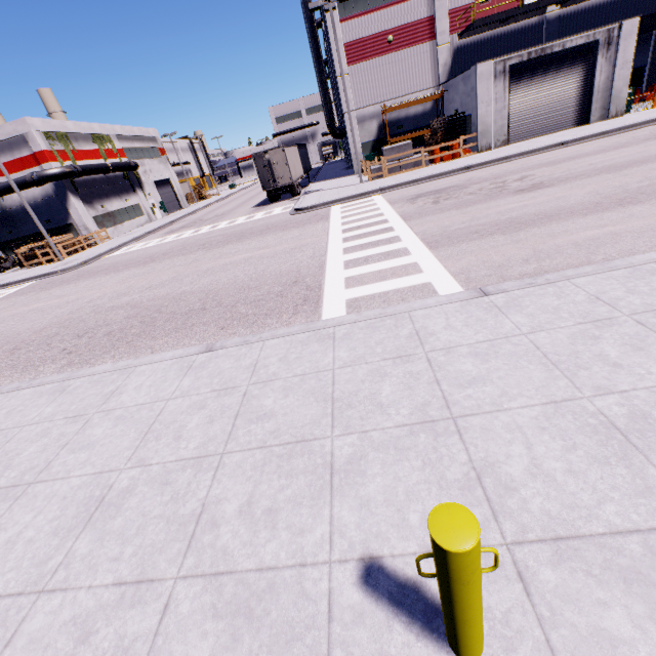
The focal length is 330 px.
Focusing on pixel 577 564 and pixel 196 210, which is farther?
pixel 196 210

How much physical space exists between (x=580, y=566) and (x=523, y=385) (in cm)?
178

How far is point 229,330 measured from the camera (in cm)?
741

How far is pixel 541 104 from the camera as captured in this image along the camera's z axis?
21016mm

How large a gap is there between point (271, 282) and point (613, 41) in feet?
84.8

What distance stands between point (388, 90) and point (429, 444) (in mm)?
31915

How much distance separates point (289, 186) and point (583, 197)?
22.8 meters

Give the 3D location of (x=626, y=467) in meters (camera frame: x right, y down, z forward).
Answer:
(2.37, 1.11, 2.61)

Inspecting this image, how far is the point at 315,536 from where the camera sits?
2725mm

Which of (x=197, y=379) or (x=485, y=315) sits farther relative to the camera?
(x=197, y=379)

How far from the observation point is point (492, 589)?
7.06 feet

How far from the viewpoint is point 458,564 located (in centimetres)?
139

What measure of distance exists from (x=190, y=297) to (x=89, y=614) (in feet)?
28.5

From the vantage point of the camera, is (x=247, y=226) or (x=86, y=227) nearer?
(x=247, y=226)

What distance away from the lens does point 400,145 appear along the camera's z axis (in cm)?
2209

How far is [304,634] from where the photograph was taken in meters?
2.18

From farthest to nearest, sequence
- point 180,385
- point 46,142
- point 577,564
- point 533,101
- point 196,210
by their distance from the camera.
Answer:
point 196,210, point 46,142, point 533,101, point 180,385, point 577,564

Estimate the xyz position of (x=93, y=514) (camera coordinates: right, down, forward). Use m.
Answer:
(-2.49, 1.98, 3.48)

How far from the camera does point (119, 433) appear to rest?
15.1 ft

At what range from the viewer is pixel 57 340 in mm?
9742

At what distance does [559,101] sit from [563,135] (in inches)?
127

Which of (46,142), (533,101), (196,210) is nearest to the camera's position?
(533,101)

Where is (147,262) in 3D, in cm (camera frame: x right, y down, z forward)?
(-976, -351, 1770)
